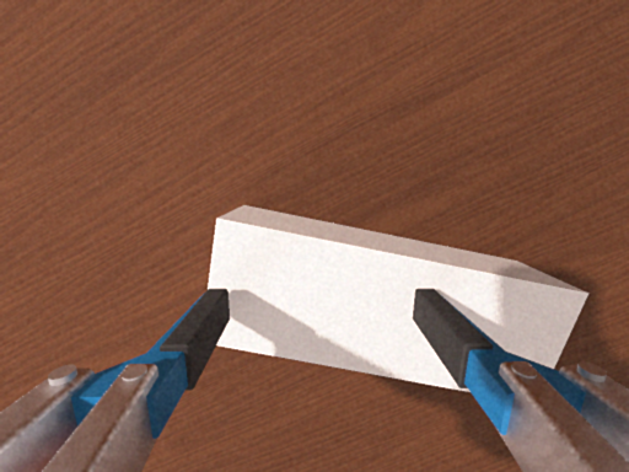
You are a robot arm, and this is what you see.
depth to the block at pixel (372, 296) (mm):
114
pixel (116, 300)/pixel (386, 137) farther from lens:
pixel (116, 300)
Distance (the block at pixel (372, 296), pixel (386, 137)) (mm):
78
nearer the camera, pixel (161, 171) or pixel (220, 462):
pixel (161, 171)
deeper of pixel (172, 287) and pixel (290, 10):
pixel (172, 287)
